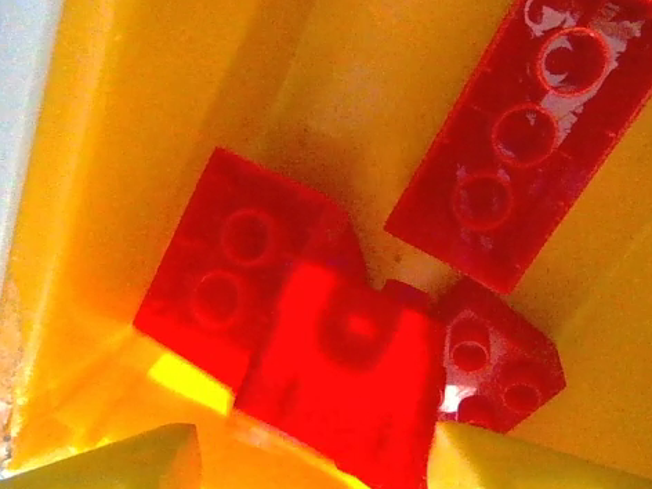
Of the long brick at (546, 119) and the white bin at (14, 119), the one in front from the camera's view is the white bin.
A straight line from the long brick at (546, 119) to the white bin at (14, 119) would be ninety-three millimetres long.
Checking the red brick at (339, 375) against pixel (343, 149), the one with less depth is the red brick at (339, 375).
